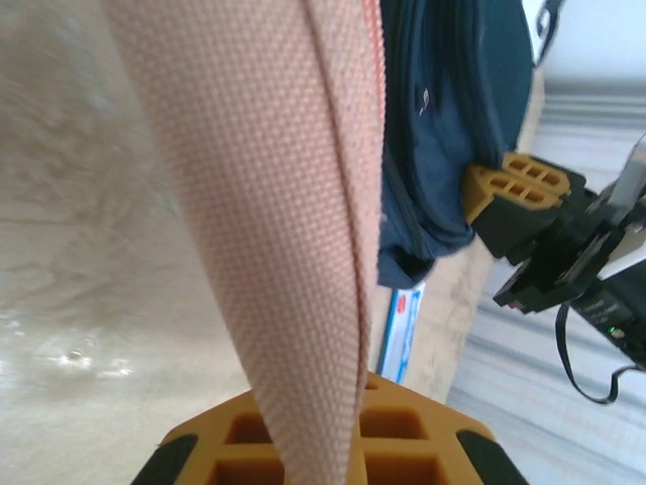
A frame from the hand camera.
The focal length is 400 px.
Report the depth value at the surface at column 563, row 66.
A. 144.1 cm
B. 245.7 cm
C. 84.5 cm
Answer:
C
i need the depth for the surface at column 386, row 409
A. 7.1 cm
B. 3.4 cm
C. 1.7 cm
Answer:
A
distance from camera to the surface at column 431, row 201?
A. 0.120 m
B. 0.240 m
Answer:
B
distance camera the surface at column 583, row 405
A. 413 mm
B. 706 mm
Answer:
B
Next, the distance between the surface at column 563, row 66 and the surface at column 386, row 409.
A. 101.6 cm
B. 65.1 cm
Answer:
A
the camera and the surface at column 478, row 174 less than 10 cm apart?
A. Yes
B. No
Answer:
B
